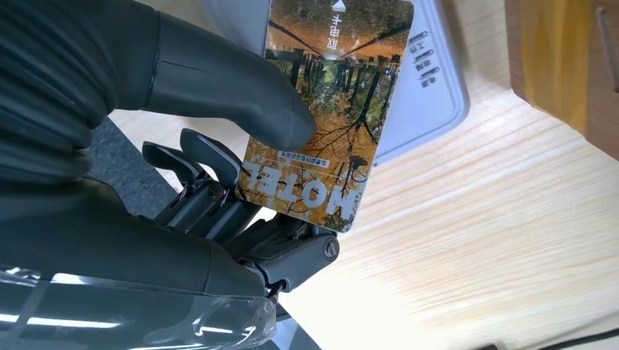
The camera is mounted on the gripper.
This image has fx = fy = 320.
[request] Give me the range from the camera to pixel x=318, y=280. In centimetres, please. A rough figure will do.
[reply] 26 centimetres
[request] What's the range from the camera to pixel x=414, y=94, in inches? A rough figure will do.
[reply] 6 inches
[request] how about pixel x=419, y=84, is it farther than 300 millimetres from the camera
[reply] nope
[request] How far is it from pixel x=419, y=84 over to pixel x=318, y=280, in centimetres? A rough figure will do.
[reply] 17 centimetres
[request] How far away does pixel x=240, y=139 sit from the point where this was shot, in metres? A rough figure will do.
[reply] 0.21 metres
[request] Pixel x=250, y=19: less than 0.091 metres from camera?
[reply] nope
